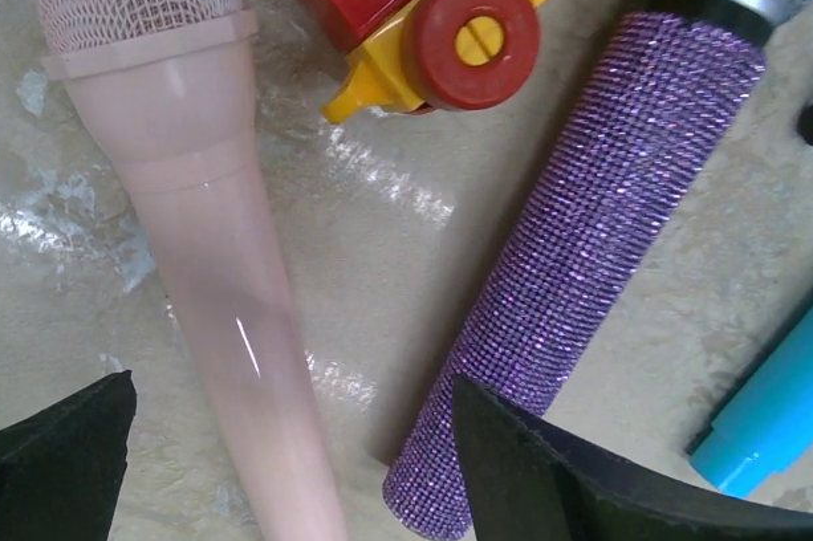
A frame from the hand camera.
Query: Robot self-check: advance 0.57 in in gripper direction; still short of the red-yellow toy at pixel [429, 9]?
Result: yes
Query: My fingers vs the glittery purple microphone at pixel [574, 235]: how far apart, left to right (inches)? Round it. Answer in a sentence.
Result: Measured left/right from the fingertips, the glittery purple microphone at pixel [574, 235] sits 3 in to the right.
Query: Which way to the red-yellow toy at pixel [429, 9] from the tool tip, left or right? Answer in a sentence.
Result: The red-yellow toy at pixel [429, 9] is positioned to the gripper's right.
